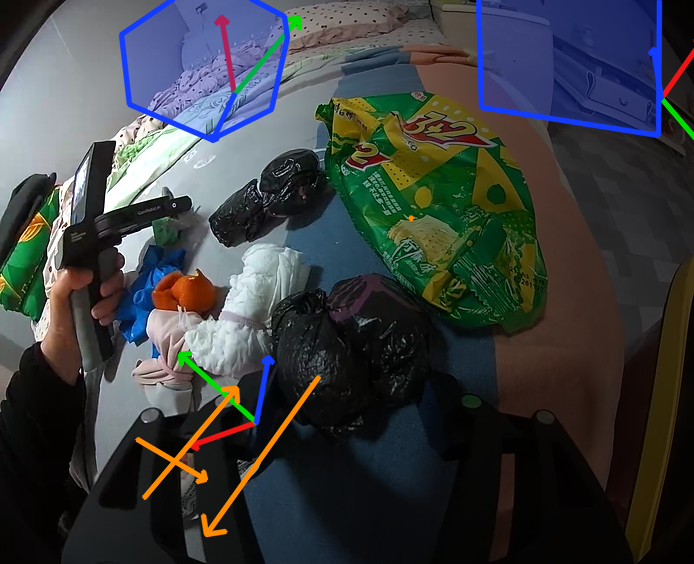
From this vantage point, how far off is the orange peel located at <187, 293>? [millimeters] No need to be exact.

157 millimetres

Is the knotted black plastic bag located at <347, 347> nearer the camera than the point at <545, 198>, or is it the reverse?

the knotted black plastic bag located at <347, 347>

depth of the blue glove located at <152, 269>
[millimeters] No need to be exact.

214 millimetres

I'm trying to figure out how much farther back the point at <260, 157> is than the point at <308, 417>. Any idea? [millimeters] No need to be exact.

204 millimetres

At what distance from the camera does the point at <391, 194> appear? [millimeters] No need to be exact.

133 millimetres

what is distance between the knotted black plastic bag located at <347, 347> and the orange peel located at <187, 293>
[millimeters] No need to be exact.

127 millimetres

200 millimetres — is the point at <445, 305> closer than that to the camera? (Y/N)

Y

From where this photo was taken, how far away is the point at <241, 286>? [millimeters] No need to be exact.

135 millimetres

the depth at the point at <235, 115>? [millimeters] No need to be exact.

459 millimetres

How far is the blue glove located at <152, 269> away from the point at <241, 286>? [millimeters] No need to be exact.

160 millimetres

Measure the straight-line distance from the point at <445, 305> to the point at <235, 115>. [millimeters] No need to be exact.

590 millimetres

